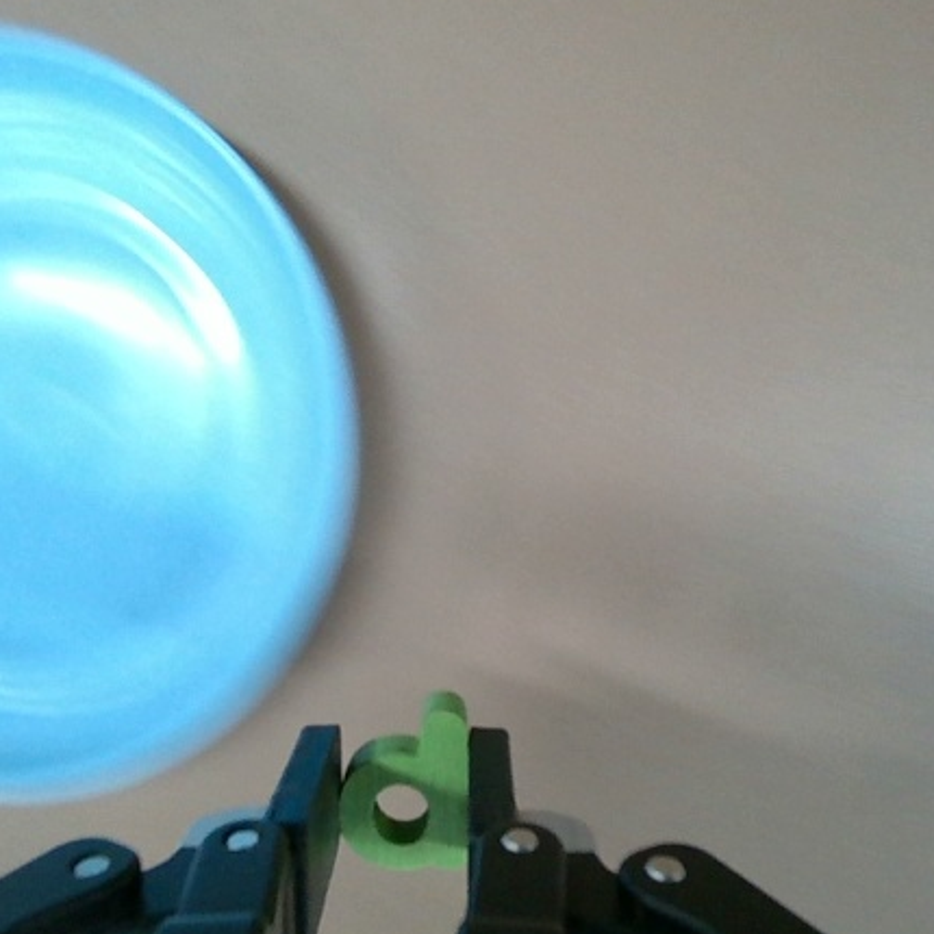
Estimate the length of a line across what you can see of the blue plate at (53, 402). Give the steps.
Real size ≈ 19.3 cm
Edges: (54, 40), (54, 798)
Size in the image = 798 - 40 = 758 px
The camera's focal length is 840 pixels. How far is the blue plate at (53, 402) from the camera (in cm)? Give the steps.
Distance from the camera = focal length · real size / size in the image = 840 · 19.3 / 758 = 21.4 cm
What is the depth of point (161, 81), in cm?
23.1
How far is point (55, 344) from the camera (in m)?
0.24
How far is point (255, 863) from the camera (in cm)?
11.2
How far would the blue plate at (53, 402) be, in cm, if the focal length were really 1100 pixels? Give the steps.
Distance from the camera = focal length · real size / size in the image = 1100 · 19.3 / 758 = 28.0 cm
